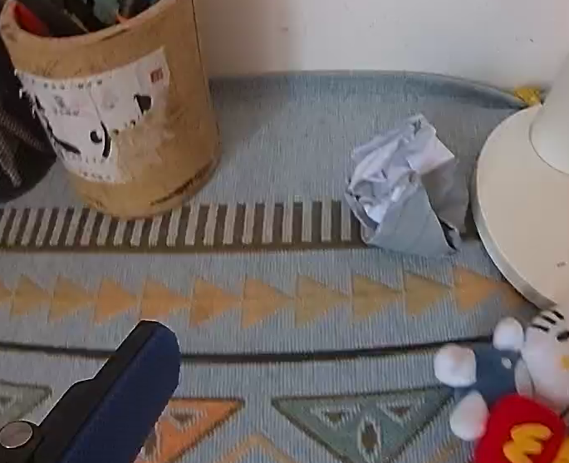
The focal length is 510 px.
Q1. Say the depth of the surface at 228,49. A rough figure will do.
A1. 12 inches

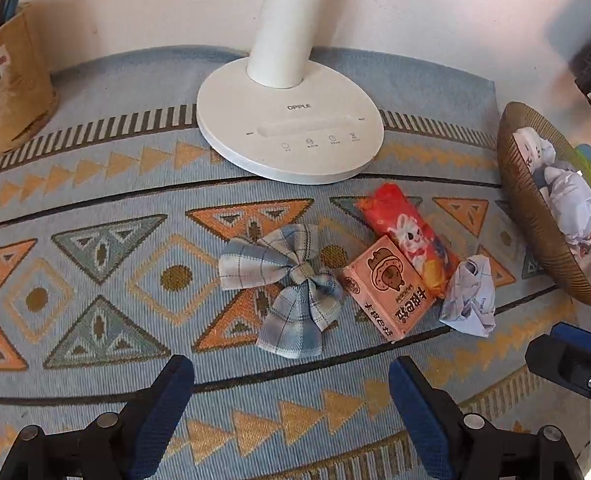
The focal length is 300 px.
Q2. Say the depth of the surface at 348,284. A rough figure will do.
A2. 7 inches

